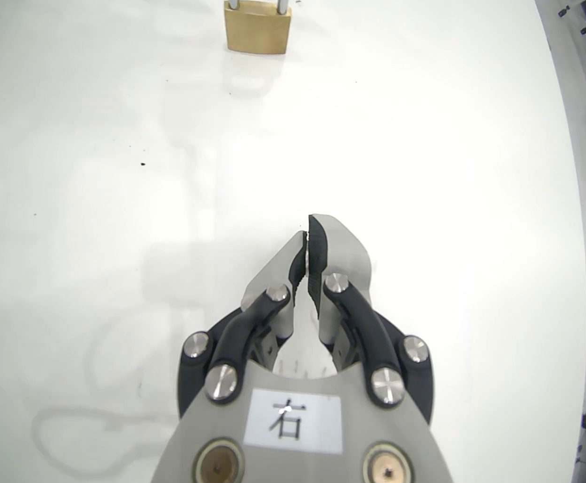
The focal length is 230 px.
Tell me how far it is between the brass padlock near (257, 32) and the white table near (438, 133). Measure in cm. Leave out the unit.
Answer:
16.6
How far away from the viewer does the spot at (270, 138) sit in cm? Leave out the unit.
Answer:
16.0
Depth of the brass padlock near (257, 32) from the viewer in cm? Leave out the unit.
Answer:
14.5
